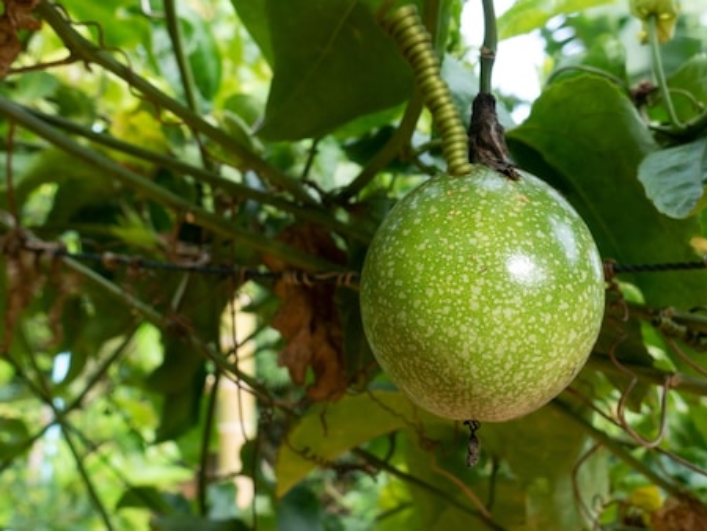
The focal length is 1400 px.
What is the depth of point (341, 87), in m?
0.474
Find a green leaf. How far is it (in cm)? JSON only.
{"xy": [610, 186], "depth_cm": 47.9}
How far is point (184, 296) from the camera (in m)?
0.613
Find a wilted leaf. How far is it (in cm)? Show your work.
Position in the image: (311, 319)
Edges: (302, 225), (319, 399)
Apparent size = √((319 − 302)² + (399 − 225)²) = 175 px
True size ≈ 6.5 cm
Distance = focal length × true size ÷ apparent size = 1400 × 6.5 ÷ 175 = 52.0 cm
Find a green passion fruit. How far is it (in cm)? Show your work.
Position in the image: (483, 294)
Edges: (454, 417), (520, 172)
Apparent size = √((520 − 454)² + (417 − 172)²) = 254 px
True size ≈ 6.8 cm
Distance = focal length × true size ÷ apparent size = 1400 × 6.8 ÷ 254 = 37.5 cm
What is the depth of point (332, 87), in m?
0.474
